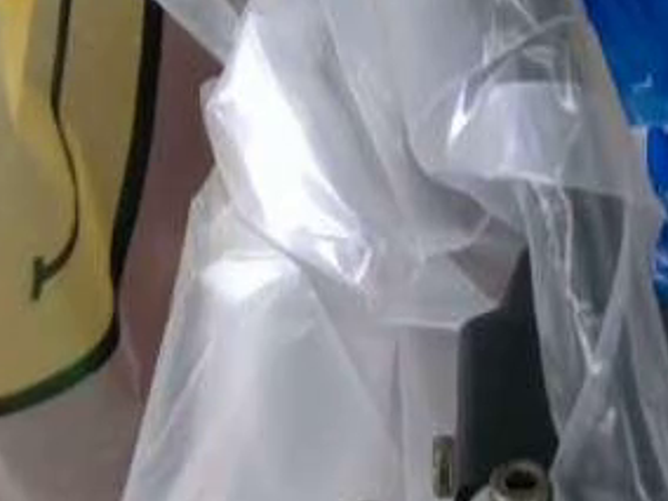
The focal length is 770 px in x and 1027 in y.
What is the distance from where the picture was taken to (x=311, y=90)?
0.425 feet

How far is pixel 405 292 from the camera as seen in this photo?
12.6 centimetres

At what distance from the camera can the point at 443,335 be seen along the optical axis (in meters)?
0.12

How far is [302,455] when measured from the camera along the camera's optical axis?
0.13 m

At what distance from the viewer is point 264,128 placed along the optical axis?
5.25 inches

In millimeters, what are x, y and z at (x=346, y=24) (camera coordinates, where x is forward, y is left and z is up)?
(122, -3, 26)

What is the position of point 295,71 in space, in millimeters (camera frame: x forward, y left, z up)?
(130, 6, 22)

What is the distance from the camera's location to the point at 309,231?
132 millimetres

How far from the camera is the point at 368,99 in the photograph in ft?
0.41

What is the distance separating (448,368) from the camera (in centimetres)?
12.5

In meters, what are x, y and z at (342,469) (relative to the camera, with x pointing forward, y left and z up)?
(0.131, -0.002, -0.028)

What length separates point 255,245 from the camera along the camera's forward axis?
0.14 meters
